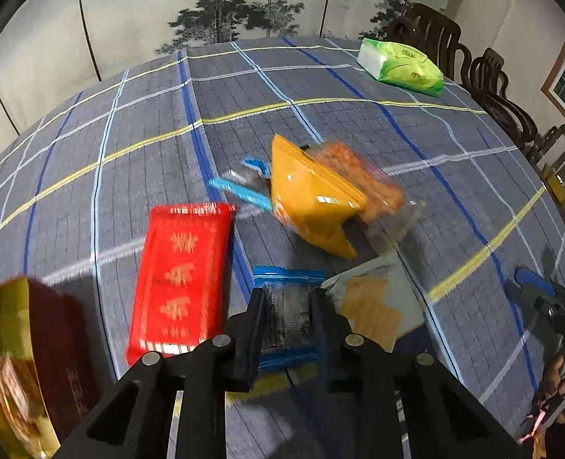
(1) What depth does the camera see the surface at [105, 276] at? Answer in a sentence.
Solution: From the lens, the surface at [105, 276] is about 13cm away.
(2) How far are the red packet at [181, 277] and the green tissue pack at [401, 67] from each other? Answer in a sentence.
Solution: The 3D distance between the red packet at [181, 277] and the green tissue pack at [401, 67] comes to 38cm.
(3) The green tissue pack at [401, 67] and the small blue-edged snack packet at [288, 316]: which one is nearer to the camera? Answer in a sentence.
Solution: Weighing the green tissue pack at [401, 67] against the small blue-edged snack packet at [288, 316] for camera distance, the nearer is the small blue-edged snack packet.
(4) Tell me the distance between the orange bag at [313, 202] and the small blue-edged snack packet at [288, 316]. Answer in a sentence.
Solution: From the orange bag at [313, 202] to the small blue-edged snack packet at [288, 316] it is 6cm.
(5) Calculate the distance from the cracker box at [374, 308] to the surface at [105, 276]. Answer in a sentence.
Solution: Measured point to point, the cracker box at [374, 308] and the surface at [105, 276] are 17cm apart.
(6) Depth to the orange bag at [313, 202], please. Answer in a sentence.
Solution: The distance between the lens and the orange bag at [313, 202] is 12cm.
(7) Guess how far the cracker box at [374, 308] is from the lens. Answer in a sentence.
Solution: The image puts the cracker box at [374, 308] at a depth of 12cm.
